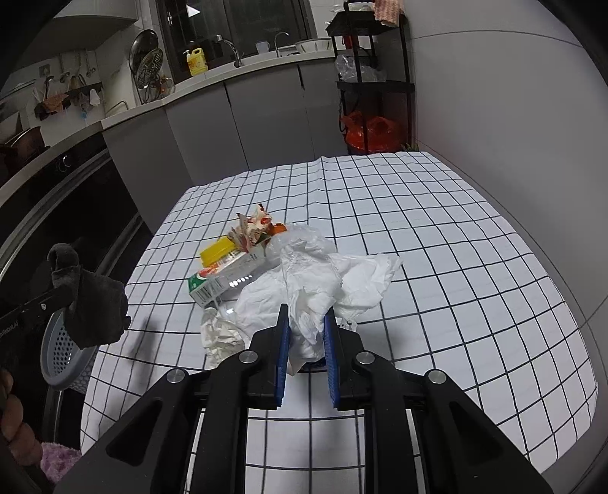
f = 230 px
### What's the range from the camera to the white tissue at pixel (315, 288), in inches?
4.8in

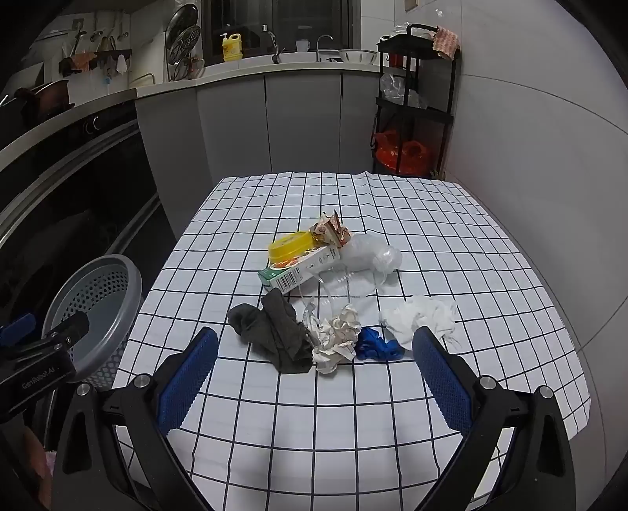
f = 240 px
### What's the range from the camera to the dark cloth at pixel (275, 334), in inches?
9.3in

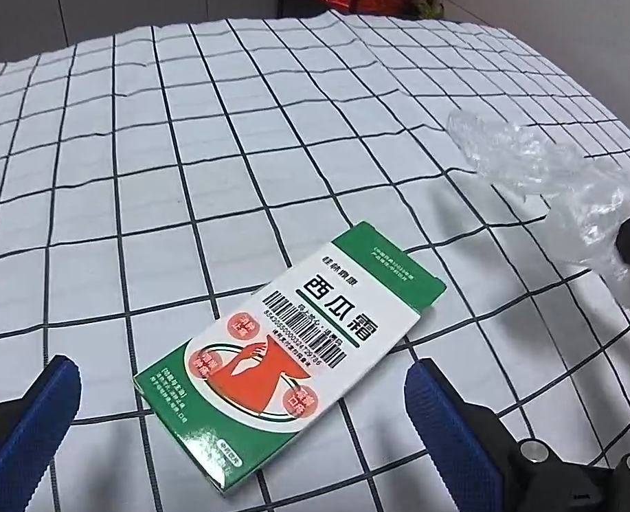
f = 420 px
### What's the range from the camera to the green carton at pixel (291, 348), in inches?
5.7in

